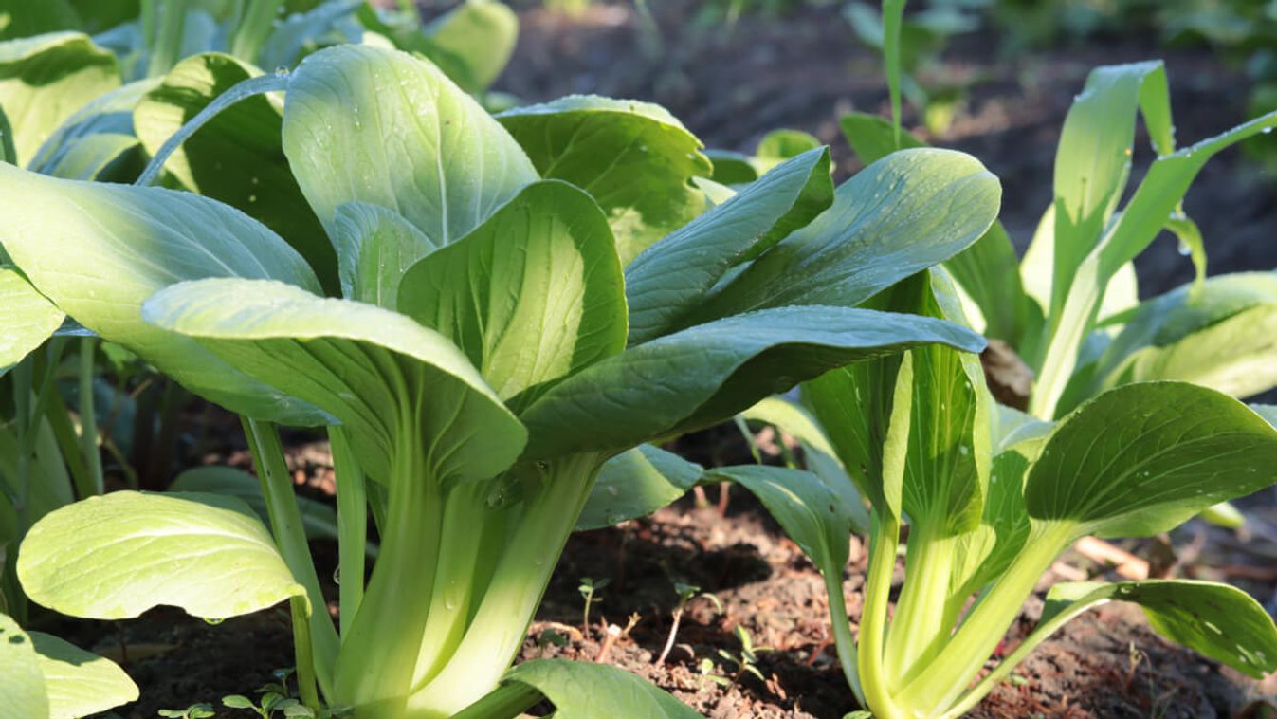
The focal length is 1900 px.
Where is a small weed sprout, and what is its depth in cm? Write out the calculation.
Location: (678, 613)
Opposite edges: (655, 663), (698, 586)
Size in the image = sqrt((698 - 655)**2 + (663 - 586)**2) = 88 px
True size ~ 3.1 cm
Distance = focal length * true size / size in the image = 1900 * 3.1 / 88 = 66.9 cm
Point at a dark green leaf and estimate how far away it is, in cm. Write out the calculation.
Location: (723, 243)
Opposite edges: (631, 314), (828, 161)
Size in the image = sqrt((828 - 631)**2 + (314 - 161)**2) = 249 px
True size ~ 7.9 cm
Distance = focal length * true size / size in the image = 1900 * 7.9 / 249 = 60.3 cm
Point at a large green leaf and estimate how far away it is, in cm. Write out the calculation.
Location: (717, 372)
Opposite edges: (525, 421), (974, 334)
Size in the image = sqrt((974 - 525)**2 + (421 - 334)**2) = 457 px
True size ~ 13.0 cm
Distance = focal length * true size / size in the image = 1900 * 13.0 / 457 = 54.0 cm
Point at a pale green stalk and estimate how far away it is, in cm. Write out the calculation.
Location: (293, 553)
Opposite edges: (257, 420), (331, 693)
Size in the image = sqrt((331 - 257)**2 + (693 - 420)**2) = 283 px
True size ~ 9.2 cm
Distance = focal length * true size / size in the image = 1900 * 9.2 / 283 = 61.8 cm
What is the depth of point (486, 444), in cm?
54.5
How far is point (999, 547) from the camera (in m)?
0.666
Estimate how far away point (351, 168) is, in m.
0.628
